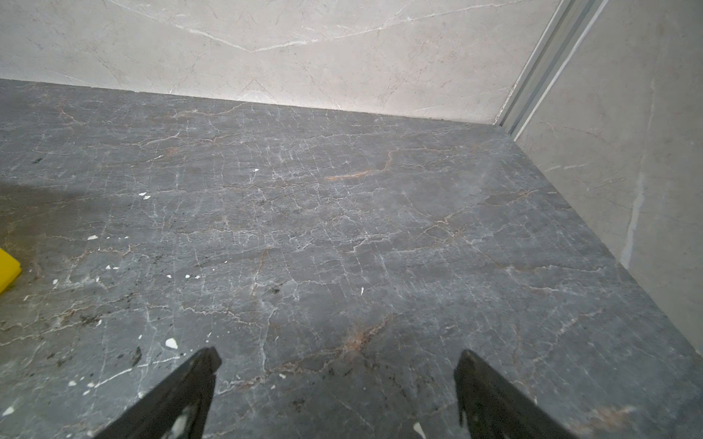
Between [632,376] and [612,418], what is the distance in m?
0.04

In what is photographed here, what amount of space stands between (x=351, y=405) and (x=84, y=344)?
16.7 cm

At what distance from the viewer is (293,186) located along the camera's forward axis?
26.3 cm

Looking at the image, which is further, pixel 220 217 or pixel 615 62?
pixel 615 62

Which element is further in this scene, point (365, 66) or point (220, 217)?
point (365, 66)

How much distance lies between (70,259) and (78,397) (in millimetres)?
101

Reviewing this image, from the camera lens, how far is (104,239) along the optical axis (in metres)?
0.20

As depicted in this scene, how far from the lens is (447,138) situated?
0.36 metres

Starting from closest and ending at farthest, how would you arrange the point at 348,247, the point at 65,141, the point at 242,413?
the point at 242,413 < the point at 348,247 < the point at 65,141

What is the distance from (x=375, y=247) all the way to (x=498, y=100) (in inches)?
14.11

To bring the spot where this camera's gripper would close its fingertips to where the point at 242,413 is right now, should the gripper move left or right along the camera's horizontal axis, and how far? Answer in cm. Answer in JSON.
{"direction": "left", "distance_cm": 5.3}

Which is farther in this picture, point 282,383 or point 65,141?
point 65,141

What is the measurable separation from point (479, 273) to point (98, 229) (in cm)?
32.5

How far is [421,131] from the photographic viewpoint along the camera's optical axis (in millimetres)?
370

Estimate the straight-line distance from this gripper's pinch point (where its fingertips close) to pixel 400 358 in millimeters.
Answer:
89

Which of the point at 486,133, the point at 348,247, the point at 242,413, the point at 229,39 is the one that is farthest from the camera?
the point at 486,133

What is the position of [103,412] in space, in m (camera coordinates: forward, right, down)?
(0.132, -0.127, 0.098)

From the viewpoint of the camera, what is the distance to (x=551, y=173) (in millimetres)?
358

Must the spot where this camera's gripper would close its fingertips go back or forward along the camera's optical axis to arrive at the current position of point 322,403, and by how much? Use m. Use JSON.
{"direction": "forward", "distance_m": 0.050}

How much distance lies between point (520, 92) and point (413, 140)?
202mm

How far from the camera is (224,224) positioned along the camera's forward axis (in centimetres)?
22.2

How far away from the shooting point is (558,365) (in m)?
0.17

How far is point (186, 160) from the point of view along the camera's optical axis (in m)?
0.27

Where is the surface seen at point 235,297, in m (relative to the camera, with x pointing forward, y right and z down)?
(0.179, -0.076, 0.055)

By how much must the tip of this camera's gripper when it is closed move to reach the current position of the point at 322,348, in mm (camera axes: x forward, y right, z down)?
(69, -11, 31)

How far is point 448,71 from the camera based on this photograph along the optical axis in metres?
0.38

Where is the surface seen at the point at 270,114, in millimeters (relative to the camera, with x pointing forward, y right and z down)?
(361, -102, -142)
